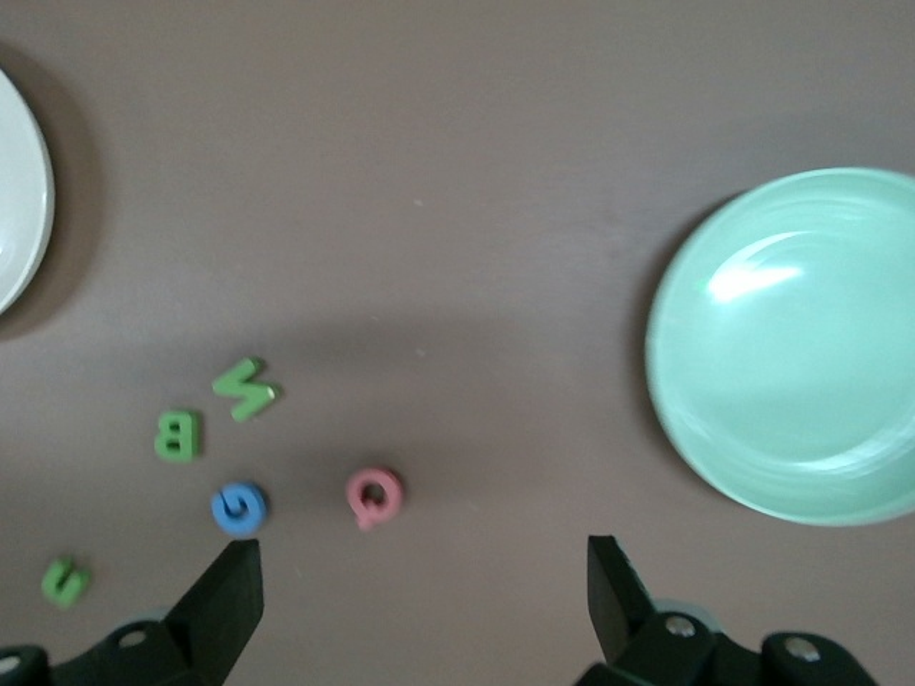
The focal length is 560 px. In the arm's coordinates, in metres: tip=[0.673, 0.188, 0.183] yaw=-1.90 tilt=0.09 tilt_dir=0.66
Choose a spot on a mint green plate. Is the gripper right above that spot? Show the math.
Mint green plate: pixel (779, 353)
Going straight down, the gripper lands at: (464, 422)
Offset right in the picture ≈ 0.189 m
Offset up in the picture ≈ 0.041 m
Picture right, in the arm's axes = (cos(yaw), sin(yaw)) = (cos(-1.90), sin(-1.90)) = (-0.323, -0.946)
Picture up, in the arm's axes = (-sin(yaw), cos(yaw)) = (0.946, -0.323)
Move = offset right * picture right + offset up * picture up = 0.189 * (-0.323, -0.946) + 0.041 * (0.946, -0.323) = (-0.022, -0.192) m
Goal = tip + move = (0.673, 0.188) + (-0.022, -0.192) = (0.651, -0.004) m
Distance to move = sqrt((-0.022)^2 + (-0.192)^2) = 0.193 m
Lined up (within 0.02 m)? 0.193 >= 0.02, so no
